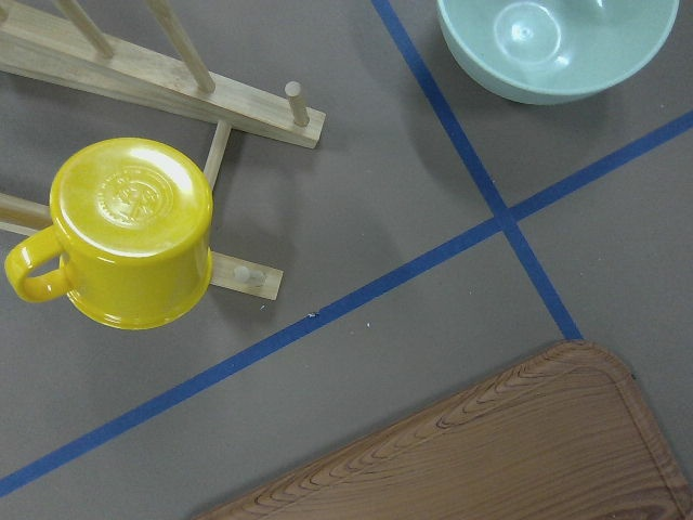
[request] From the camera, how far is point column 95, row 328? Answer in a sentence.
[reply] The camera is separated from point column 95, row 328 by 31.4 cm.
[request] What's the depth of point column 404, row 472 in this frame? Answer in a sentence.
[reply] The camera sees point column 404, row 472 at a depth of 28.8 cm.
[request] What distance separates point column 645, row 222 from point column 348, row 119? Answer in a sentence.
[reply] Taking depth into account, point column 645, row 222 and point column 348, row 119 are 19.9 cm apart.
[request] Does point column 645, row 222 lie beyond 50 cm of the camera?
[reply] Nope
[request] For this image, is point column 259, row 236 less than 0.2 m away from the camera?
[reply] Nope
